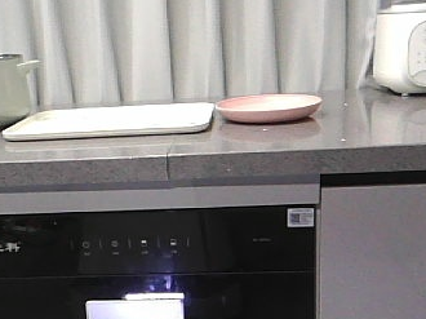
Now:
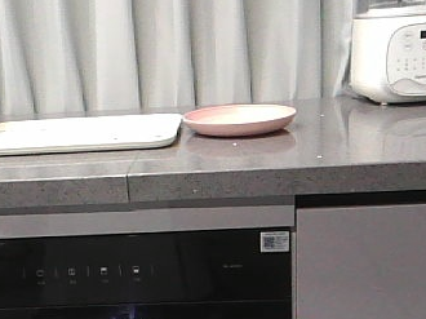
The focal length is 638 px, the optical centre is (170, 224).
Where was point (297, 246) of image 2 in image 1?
[321, 221]
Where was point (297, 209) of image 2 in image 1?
[322, 188]
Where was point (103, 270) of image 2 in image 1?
[143, 242]
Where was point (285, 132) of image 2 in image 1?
[311, 119]
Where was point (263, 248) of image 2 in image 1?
[290, 223]
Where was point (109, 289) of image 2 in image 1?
[147, 260]
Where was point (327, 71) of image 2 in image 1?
[351, 65]
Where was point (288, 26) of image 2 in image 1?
[314, 22]
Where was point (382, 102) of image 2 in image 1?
[403, 93]
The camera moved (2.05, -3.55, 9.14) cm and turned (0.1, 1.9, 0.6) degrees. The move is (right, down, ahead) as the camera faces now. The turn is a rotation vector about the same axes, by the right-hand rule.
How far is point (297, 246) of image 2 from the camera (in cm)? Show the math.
Match in image 1: (321, 221)
Lens distortion: small
With the camera's turn undone = (321, 221) rotated by (-0.1, -1.9, -0.6) degrees = (299, 221)
Shift in y = 221 - 246 = -25 px
Pixels from centre = 221 - 224 = -3 px
Depth = (focal length * move down - pixels from centre * move ahead) / shift = (638 * (-3.55) - (-3) * 9.14) / (-25) = (-2264.9 - (-27.42)) / (-25) = -2237.48 / (-25) = 89.5 cm
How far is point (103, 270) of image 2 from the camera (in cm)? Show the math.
Match in image 1: (143, 242)
Lens distortion: small
With the camera's turn undone = (143, 242) rotated by (-0.1, -1.9, -0.6) degrees = (122, 244)
Shift in y = 244 - 270 = -26 px
Pixels from centre = 244 - 224 = 20 px
Depth = (focal length * move down - pixels from centre * move ahead) / shift = (638 * (-3.55) - 20 * 9.14) / (-26) = (-2264.9 - 182.8) / (-26) = -2447.7 / (-26) = 94.1 cm
